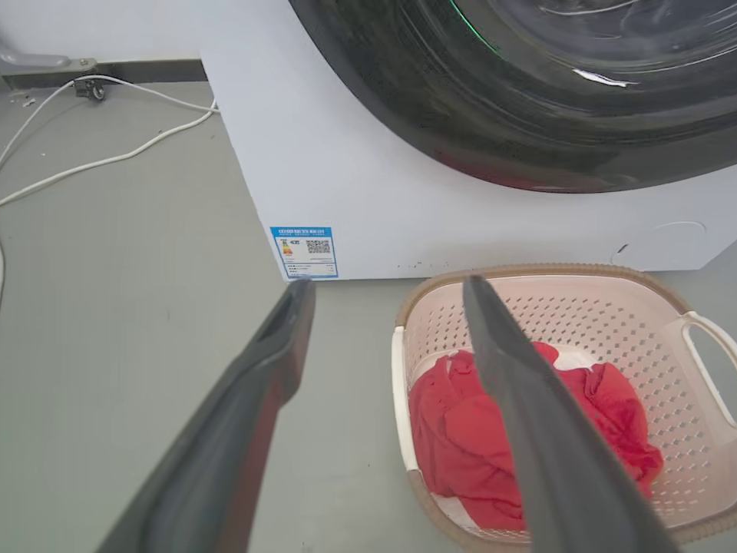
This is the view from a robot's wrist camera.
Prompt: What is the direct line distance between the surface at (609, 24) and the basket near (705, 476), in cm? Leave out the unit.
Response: 40.2

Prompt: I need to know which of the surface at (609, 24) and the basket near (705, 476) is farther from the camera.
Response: basket near (705, 476)

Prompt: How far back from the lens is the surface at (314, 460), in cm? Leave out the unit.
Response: 45.0

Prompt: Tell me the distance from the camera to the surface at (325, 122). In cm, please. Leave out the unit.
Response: 32.6

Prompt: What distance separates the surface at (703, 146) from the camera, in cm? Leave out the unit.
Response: 29.0

